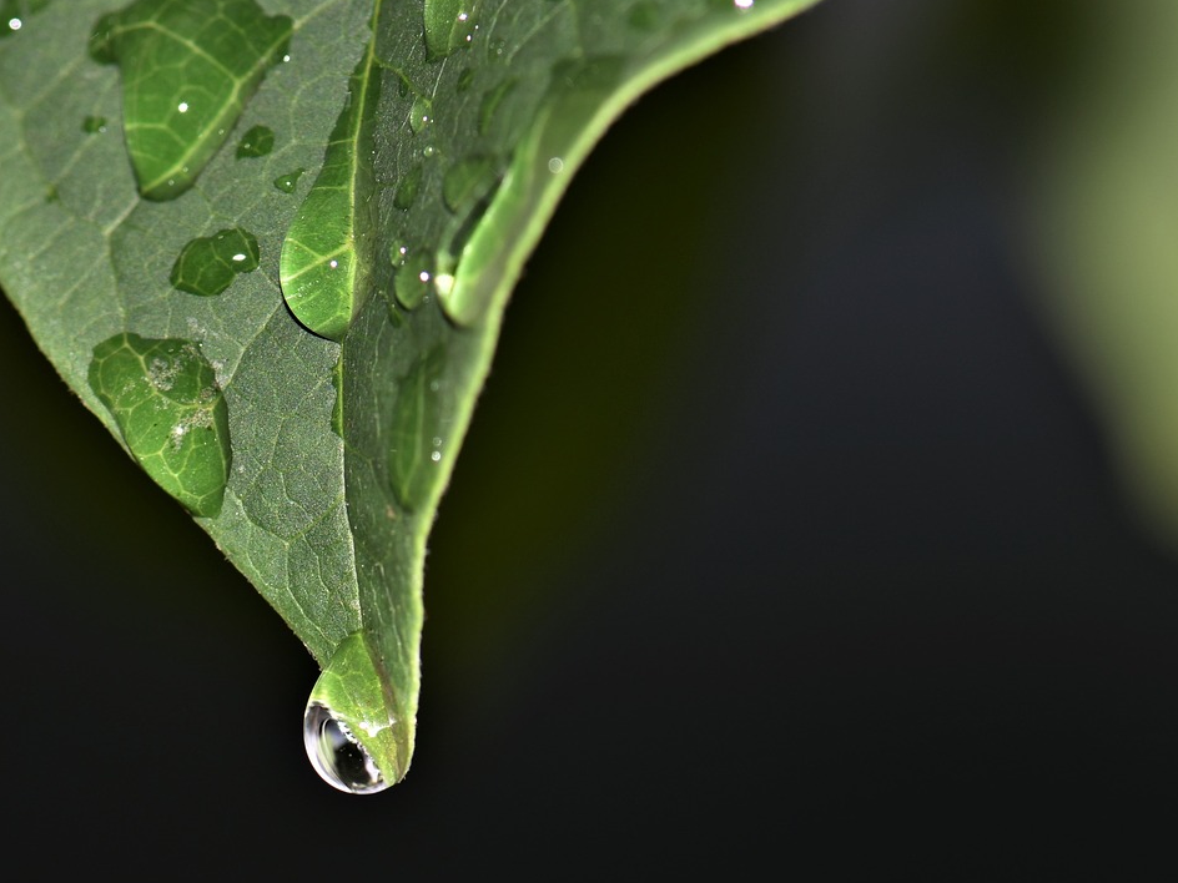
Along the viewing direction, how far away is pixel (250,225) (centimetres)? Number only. 6.6
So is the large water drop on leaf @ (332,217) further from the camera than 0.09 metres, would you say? No
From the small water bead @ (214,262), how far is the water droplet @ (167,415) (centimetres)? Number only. 0.6
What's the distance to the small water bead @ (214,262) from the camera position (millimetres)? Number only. 66
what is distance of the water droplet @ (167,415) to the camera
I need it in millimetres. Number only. 69
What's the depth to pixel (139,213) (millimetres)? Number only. 67
